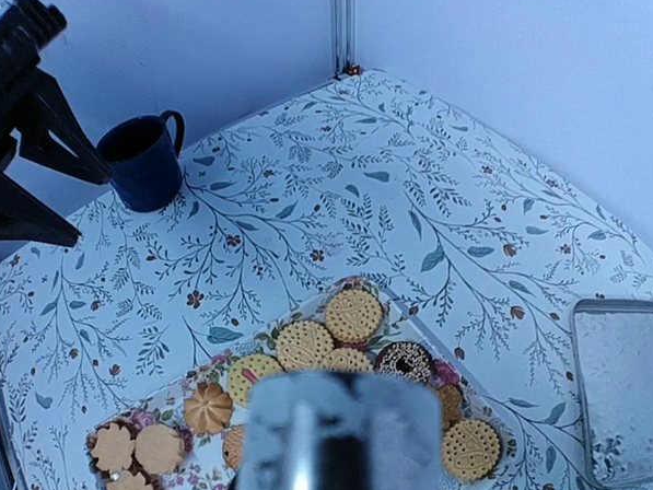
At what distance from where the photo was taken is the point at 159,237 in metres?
0.387

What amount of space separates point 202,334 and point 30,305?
233mm

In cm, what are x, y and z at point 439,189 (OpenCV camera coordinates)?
(13.1, -6.4, 41.8)

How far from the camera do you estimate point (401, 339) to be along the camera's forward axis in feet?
0.999

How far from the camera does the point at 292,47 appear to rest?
56.7 centimetres

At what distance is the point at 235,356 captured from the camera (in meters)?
0.294

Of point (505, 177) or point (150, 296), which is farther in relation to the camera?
point (505, 177)

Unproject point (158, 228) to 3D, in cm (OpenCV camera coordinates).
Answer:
(-19.3, -2.0, 39.7)

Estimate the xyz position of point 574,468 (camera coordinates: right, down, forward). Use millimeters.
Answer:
(205, 184, 221)

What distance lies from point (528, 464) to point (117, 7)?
2.123 feet

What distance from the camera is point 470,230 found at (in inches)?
14.90

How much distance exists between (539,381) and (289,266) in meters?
0.257

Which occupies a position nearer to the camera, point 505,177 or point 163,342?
point 163,342

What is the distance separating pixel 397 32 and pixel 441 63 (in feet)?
0.311

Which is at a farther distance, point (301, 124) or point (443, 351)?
point (301, 124)

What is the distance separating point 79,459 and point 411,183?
0.449 m

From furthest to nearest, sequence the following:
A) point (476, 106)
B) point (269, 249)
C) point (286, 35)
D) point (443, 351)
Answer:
point (286, 35) → point (476, 106) → point (269, 249) → point (443, 351)

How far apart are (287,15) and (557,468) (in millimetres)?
672

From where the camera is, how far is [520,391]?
0.270 metres

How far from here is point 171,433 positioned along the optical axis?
24.3 centimetres

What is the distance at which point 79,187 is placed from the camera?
43.9cm

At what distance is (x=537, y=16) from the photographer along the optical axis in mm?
342

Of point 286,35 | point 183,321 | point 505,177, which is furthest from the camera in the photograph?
point 286,35
